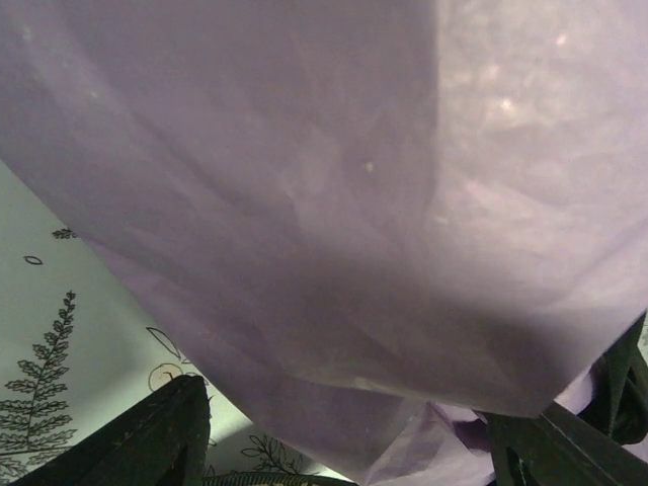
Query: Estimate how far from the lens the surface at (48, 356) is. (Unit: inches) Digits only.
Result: 3.8
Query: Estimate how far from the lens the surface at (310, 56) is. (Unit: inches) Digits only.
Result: 3.5
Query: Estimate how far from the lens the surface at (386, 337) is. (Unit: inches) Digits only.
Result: 3.8
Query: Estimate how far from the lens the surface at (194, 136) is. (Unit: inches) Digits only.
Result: 3.6
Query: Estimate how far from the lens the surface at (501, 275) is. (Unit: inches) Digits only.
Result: 3.5
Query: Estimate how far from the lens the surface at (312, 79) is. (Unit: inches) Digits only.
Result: 3.5
